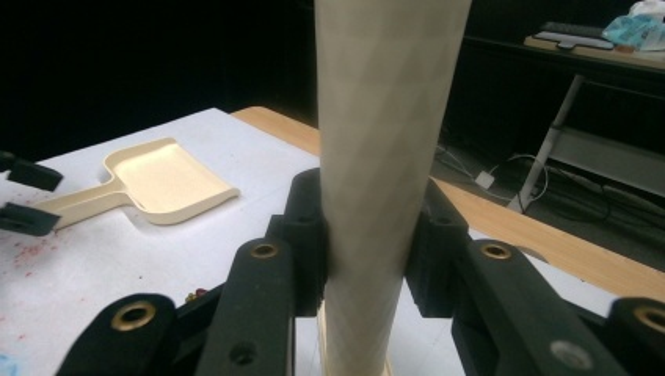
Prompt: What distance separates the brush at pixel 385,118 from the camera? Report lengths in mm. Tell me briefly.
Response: I'd say 61 mm.

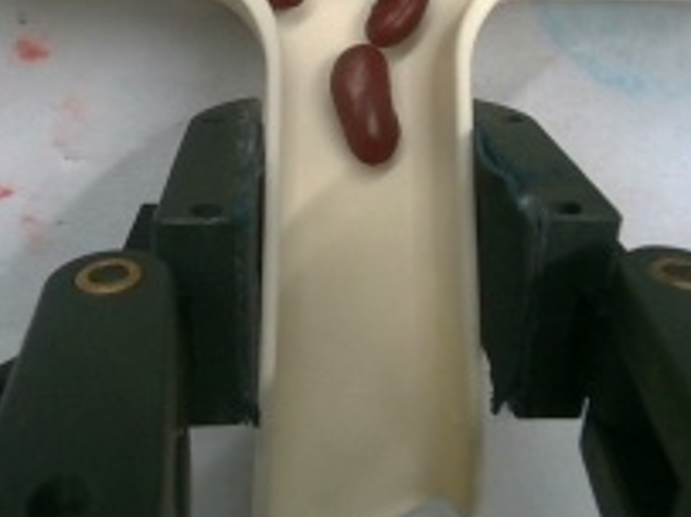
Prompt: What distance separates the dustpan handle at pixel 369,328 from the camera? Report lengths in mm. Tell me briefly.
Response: I'd say 97 mm.

